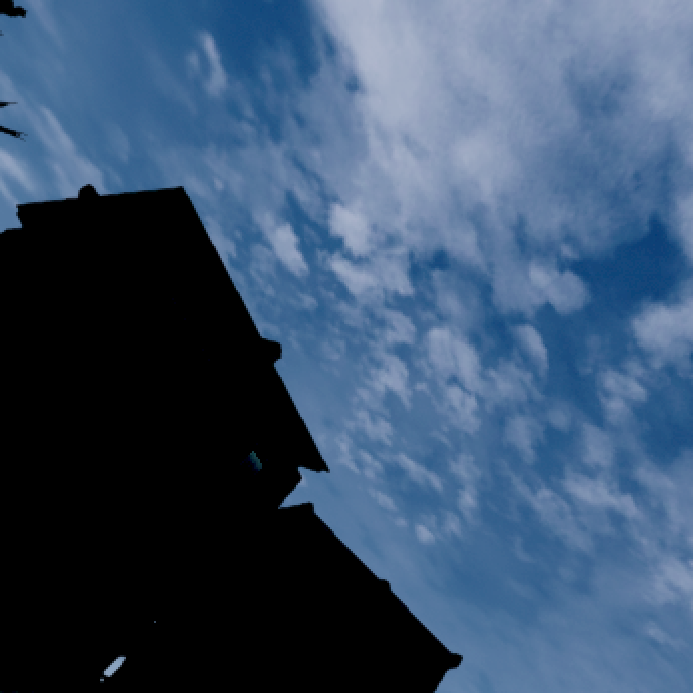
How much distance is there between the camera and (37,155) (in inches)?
3167

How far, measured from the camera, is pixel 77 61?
8107cm

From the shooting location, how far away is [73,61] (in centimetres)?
8090

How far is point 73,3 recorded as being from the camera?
79.7 m

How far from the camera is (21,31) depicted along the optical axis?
77613mm

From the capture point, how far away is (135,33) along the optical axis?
274 feet

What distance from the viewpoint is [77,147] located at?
82777 mm

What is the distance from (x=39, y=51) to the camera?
78.9 metres

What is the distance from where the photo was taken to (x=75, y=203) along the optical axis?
2254 centimetres
